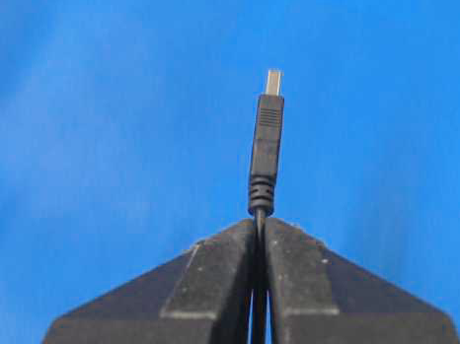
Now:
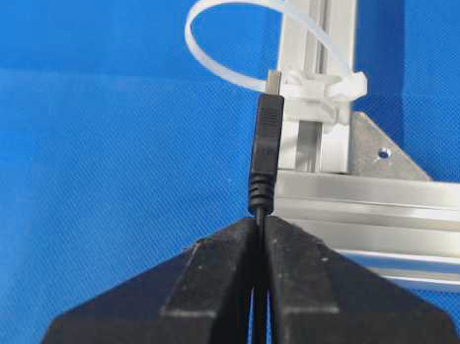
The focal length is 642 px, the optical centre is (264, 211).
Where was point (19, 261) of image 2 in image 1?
out of view
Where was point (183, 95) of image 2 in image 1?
out of view
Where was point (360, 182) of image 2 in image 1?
out of view
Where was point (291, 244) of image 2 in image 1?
on the gripper
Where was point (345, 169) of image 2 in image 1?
out of view
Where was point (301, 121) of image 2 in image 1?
out of view
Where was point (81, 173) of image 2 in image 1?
out of view
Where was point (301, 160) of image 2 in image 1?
out of view
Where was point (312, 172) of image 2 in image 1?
out of view
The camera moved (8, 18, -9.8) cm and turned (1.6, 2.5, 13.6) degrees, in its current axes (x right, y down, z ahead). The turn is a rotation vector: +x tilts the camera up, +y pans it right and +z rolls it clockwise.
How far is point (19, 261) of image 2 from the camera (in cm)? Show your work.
Match in image 1: out of view, so can't triangulate
Depth ≈ 23.6 cm
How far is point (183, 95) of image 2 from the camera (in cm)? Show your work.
Match in image 1: out of view, so can't triangulate
Depth ≈ 26.7 cm
